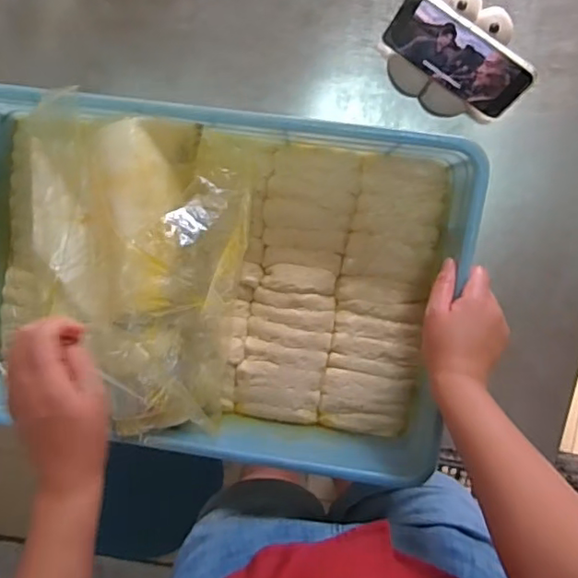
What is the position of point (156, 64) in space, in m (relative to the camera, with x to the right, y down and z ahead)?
(-0.153, -0.259, 0.663)

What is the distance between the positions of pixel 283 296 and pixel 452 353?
18.8 cm

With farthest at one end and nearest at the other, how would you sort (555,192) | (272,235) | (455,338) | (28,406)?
(555,192), (272,235), (455,338), (28,406)

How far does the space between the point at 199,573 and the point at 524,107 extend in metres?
0.614

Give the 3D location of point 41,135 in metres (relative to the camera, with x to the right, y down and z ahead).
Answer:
(-0.238, -0.148, 0.545)

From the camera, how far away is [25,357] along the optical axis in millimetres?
405

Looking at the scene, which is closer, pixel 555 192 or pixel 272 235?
pixel 272 235

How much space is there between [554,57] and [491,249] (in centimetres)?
22.1

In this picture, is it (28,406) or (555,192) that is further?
(555,192)

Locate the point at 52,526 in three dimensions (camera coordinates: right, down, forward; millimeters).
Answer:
(-167, 168, 402)

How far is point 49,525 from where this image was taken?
15.81 inches

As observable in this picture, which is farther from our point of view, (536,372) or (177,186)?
(536,372)

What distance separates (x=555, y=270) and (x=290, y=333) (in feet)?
1.076

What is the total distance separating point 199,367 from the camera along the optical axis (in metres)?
0.598

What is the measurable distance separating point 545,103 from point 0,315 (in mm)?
661

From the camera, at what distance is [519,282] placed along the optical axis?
0.715 m

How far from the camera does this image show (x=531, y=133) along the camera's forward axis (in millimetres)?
681

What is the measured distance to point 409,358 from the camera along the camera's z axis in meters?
0.656

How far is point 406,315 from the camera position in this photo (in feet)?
2.137

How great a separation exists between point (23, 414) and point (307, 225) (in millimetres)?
338

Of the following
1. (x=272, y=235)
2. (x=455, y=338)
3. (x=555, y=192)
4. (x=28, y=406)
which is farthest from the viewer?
(x=555, y=192)

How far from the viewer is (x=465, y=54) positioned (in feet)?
1.994

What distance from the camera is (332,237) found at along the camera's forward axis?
0.623 meters
